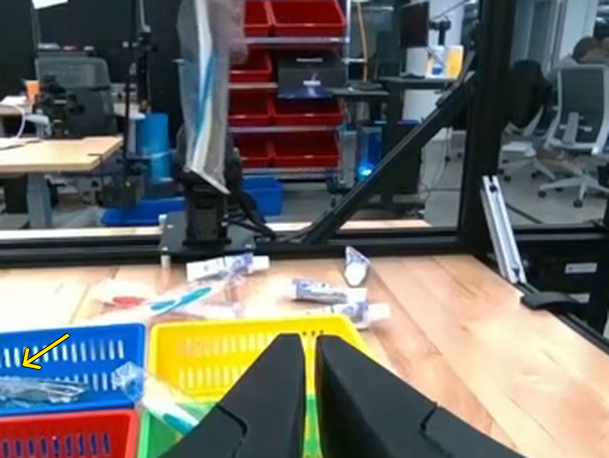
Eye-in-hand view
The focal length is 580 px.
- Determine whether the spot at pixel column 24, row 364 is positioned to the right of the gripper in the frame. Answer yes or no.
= no
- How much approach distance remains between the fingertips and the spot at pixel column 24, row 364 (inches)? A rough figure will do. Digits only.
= 11
